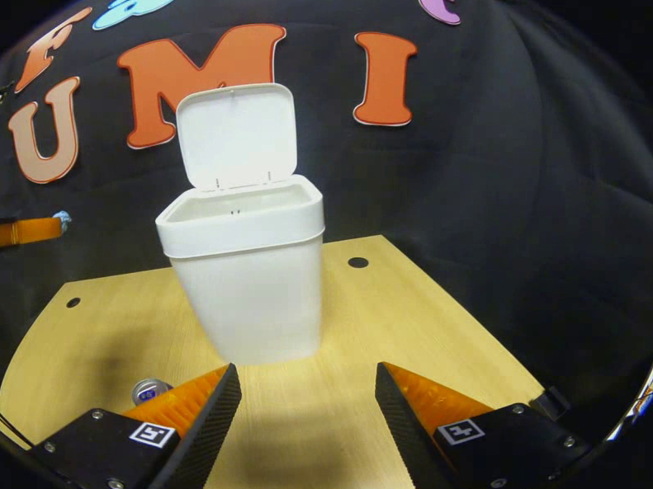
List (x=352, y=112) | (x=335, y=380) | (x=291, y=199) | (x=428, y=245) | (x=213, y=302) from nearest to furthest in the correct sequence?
1. (x=213, y=302)
2. (x=335, y=380)
3. (x=291, y=199)
4. (x=352, y=112)
5. (x=428, y=245)

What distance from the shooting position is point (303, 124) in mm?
516

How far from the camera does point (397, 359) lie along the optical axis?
377 mm

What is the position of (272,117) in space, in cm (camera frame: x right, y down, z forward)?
(-8.0, -23.2, 37.2)

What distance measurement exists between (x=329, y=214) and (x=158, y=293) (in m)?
0.487

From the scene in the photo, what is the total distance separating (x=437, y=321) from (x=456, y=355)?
0.319 ft

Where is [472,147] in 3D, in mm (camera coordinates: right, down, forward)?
(399, -300, 592)

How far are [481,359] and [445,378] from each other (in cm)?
8.3

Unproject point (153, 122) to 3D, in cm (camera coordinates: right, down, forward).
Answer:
(-33.8, -29.0, 39.7)

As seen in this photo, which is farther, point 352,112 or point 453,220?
point 453,220

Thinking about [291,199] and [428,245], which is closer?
[291,199]

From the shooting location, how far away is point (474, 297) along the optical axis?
2.505 feet

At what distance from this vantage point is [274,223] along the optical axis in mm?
266

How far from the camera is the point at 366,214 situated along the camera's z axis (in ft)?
2.348

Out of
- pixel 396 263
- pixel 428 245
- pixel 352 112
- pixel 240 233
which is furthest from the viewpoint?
pixel 428 245

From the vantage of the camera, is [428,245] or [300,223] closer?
[300,223]

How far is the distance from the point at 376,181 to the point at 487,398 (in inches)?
23.32

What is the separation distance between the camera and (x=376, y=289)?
1.847 feet

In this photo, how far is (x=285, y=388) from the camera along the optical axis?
0.328 meters

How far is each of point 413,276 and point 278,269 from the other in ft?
1.338

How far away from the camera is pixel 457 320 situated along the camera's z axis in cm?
44.9

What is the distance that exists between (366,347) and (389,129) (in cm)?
54.2

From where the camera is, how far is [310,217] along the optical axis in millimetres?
280
